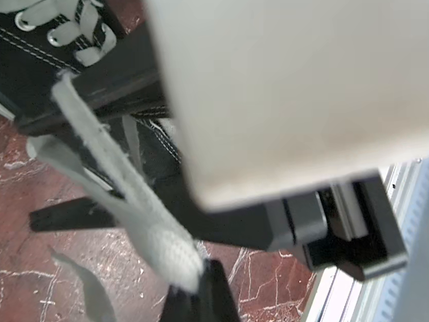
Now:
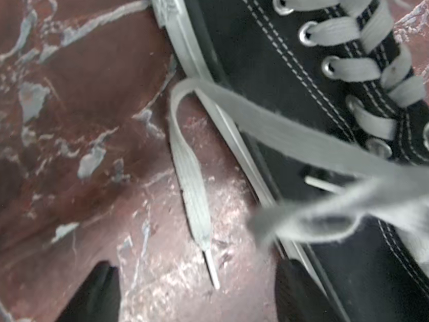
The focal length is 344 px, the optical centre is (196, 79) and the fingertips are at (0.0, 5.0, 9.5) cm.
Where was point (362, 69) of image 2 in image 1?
[91, 55]
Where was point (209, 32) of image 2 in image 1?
out of view
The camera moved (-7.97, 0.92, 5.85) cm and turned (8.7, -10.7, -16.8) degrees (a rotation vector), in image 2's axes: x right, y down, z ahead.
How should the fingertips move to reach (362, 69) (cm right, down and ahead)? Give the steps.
In image 1: (91, 55)
Lens distortion: small
With the camera's turn undone = (91, 55) rotated by (-8.7, 10.7, 16.8) degrees = (161, 88)
Parallax in x = 161 - 362 = -201 px
Pixels from centre = 161 - 196 = -35 px
Depth = (focal length · move right - pixels from centre · move ahead) / parallax = (344 · (-7.97) - (-35) · 5.85) / (-201) = (-2741.68 - (-204.75)) / (-201) = -2536.93 / (-201) = 12.6 cm
Right of the camera = (x - centre x) · depth / focal length = (362 - 196) · 12.6 / 344 = 6.1 cm
Down from the camera = (y - centre y) · depth / focal length = (69 - 79) · 12.6 / 344 = -0.4 cm
Offset = (right, down, depth) - fingertips = (6.1, -0.4, 12.6) - (0.0, 5.0, 9.5) = (6.1, -5.4, 3.1) cm
Is that point where the fingertips would close? no
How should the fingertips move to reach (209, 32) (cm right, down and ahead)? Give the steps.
In image 1: out of view, so can't triangulate
Estimated depth ≈ 12.9 cm
Right of the camera ≈ 0.5 cm
Down from the camera ≈ -1.6 cm
Offset = (right, down, depth) - fingertips = (0.5, -1.6, 12.9) - (0.0, 5.0, 9.5) = (0.5, -6.6, 3.4) cm
Is that point where the fingertips would close? no
